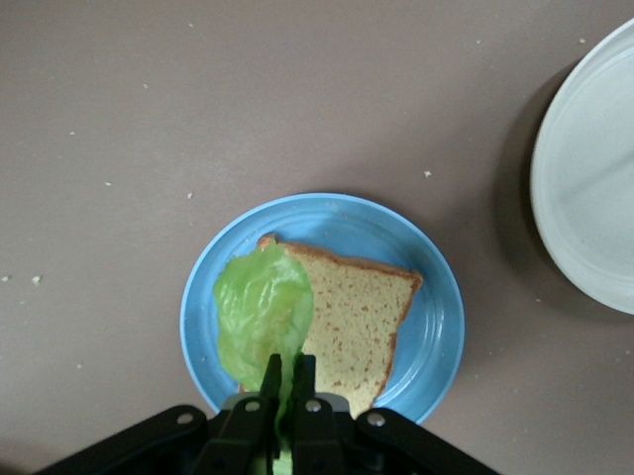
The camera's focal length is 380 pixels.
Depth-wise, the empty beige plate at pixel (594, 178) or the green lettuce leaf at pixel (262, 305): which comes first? The green lettuce leaf is nearer the lens.
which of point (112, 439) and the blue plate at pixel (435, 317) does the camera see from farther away Farther: the blue plate at pixel (435, 317)
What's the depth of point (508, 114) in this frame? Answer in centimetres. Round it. Its depth is about 26 centimetres.
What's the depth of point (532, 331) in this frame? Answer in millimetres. 288 millimetres.
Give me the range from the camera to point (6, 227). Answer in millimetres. 294 millimetres, roughly.
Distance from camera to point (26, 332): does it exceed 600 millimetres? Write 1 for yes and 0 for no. 0
